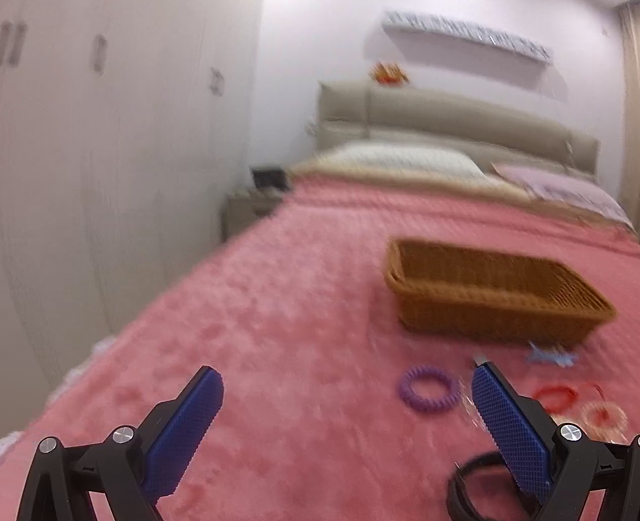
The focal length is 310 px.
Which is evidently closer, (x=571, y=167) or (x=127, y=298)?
(x=127, y=298)

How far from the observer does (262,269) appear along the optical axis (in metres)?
0.465

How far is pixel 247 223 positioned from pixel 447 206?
115.9 cm

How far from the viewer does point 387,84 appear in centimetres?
165.8

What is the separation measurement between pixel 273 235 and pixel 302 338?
37.1 cm

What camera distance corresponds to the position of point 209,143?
154.4cm

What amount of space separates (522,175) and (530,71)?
1064mm

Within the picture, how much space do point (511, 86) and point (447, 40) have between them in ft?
1.716

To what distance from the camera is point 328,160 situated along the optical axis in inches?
49.51

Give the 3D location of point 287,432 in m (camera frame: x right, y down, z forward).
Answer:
(-0.024, 0.116, 0.190)

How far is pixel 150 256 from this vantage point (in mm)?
1199

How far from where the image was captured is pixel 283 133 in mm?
1964

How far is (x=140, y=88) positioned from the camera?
0.928 m

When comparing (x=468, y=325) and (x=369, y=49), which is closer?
(x=468, y=325)

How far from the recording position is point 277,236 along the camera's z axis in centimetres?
63.3

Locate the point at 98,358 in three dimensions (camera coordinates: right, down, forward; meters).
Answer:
(-0.219, 0.089, 0.236)

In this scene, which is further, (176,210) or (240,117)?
(240,117)

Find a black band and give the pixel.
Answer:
[480,502]
